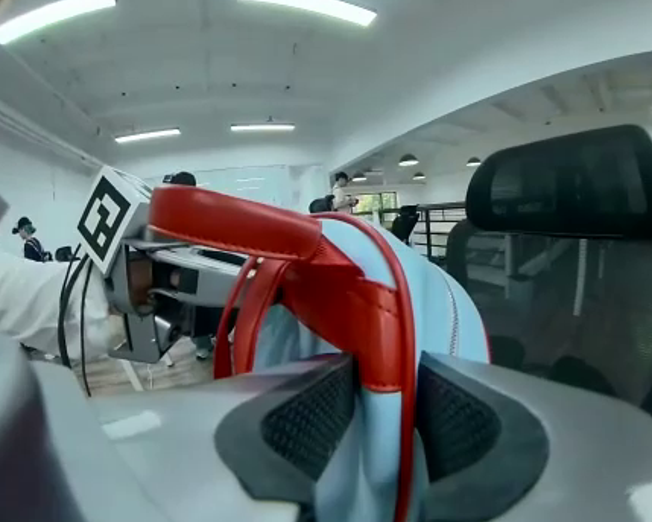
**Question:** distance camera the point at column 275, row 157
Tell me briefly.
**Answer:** The point at column 275, row 157 is at a depth of 5310 mm.

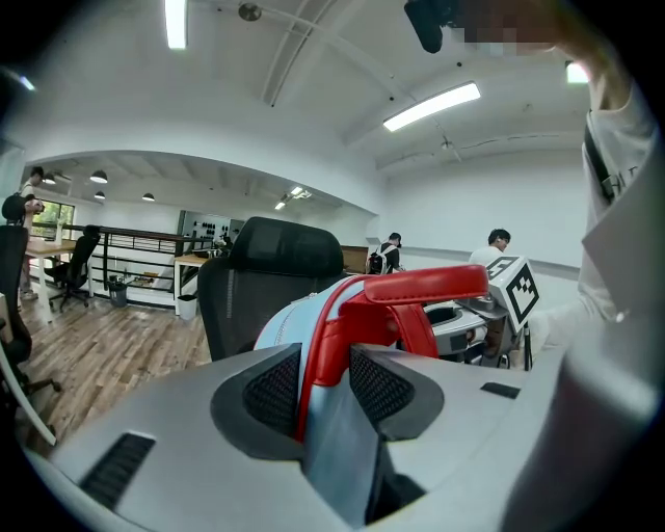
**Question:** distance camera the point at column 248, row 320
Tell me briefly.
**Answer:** The point at column 248, row 320 is at a depth of 427 mm.

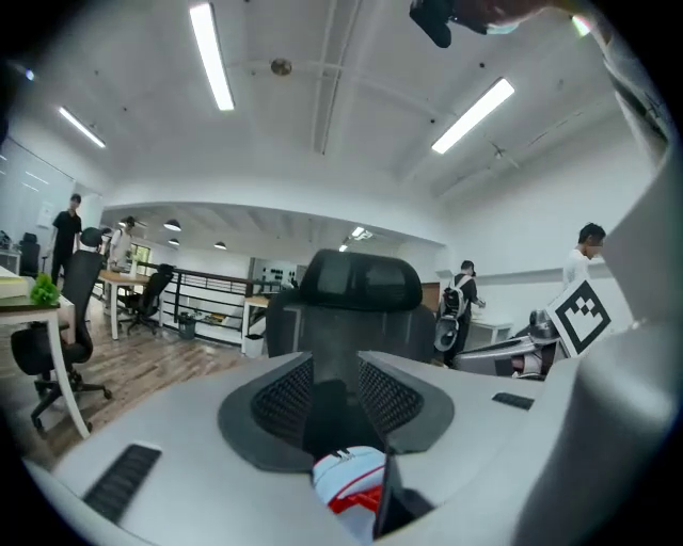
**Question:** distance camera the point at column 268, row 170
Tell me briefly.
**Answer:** The point at column 268, row 170 is at a depth of 2336 mm.

